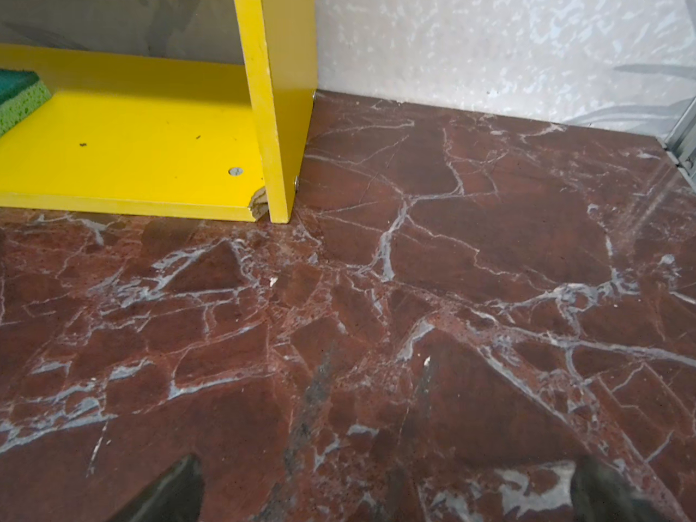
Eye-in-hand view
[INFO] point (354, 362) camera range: 20 cm.
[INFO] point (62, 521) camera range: 15 cm.
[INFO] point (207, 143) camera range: 30 cm.
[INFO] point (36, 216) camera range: 26 cm.
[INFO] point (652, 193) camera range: 30 cm.
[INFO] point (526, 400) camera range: 19 cm.
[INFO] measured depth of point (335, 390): 19 cm.
